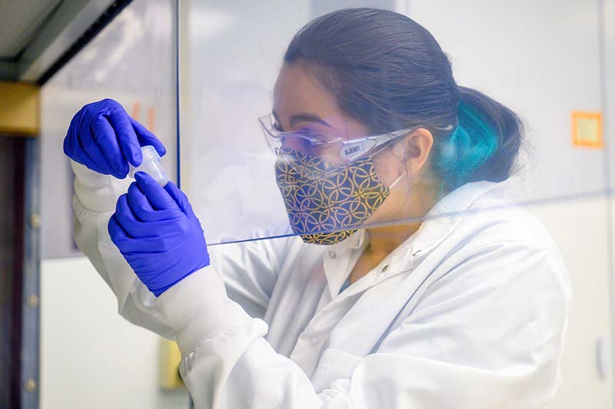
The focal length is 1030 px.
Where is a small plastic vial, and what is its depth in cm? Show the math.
Pixel: (151, 166)
Opposite edges: (141, 146), (164, 184)
Apparent span = √((164 - 141)² + (184 - 146)²) = 44 px
True span ≈ 4.7 cm
Depth = focal length × true span / apparent span = 1030 × 4.7 / 44 = 110.0 cm
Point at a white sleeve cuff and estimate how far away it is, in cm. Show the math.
Pixel: (200, 309)
Opposite edges: (164, 316), (235, 302)
Apparent span = √((235 - 164)² + (316 - 302)²) = 72 px
True span ≈ 7.4 cm
Depth = focal length × true span / apparent span = 1030 × 7.4 / 72 = 105.9 cm
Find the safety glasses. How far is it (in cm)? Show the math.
Pixel: (324, 141)
Opposite edges: (264, 135), (410, 130)
Apparent span = √((410 - 264)² + (135 - 130)²) = 146 px
True span ≈ 13.9 cm
Depth = focal length × true span / apparent span = 1030 × 13.9 / 146 = 98.1 cm
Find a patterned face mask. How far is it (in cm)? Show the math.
Pixel: (327, 194)
Opposite edges: (277, 182), (380, 205)
Apparent span = √((380 - 277)² + (205 - 182)²) = 106 px
True span ≈ 10.3 cm
Depth = focal length × true span / apparent span = 1030 × 10.3 / 106 = 100.1 cm
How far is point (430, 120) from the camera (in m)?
1.00
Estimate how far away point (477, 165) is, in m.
1.05
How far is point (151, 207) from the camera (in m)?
1.04
